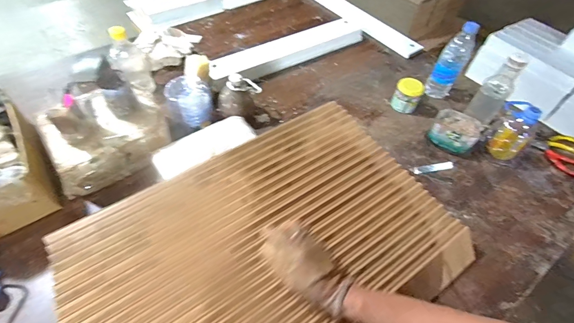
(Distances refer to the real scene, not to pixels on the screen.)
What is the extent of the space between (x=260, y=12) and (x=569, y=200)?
3.459ft

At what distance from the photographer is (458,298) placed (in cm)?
57.3

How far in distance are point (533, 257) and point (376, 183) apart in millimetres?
333

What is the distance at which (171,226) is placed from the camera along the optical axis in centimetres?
58.7

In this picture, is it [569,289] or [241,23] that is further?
[569,289]

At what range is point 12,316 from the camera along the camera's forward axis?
20.47 inches

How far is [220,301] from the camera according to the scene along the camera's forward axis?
0.52 metres

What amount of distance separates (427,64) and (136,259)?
3.075 feet

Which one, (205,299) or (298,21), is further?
(298,21)

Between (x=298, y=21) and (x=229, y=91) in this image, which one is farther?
(x=298, y=21)

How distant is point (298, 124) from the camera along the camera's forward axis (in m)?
0.70

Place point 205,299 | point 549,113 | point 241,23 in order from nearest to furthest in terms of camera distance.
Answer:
point 205,299 < point 241,23 < point 549,113

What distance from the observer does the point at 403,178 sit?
25.52 inches

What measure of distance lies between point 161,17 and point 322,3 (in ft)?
4.32

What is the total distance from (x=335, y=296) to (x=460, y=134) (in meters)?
0.51

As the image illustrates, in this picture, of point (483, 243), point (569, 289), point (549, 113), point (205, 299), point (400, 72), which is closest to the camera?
point (205, 299)

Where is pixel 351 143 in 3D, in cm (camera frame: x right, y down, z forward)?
(14.3, -4.0, 69.7)

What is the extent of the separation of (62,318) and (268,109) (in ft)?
2.00

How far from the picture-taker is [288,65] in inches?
37.41

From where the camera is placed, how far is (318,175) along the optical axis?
641 millimetres

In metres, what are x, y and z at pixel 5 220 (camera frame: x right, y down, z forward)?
(-0.504, 0.106, 0.556)

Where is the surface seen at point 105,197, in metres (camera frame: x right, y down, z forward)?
(-0.383, 0.076, 0.656)

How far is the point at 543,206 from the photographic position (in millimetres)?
689
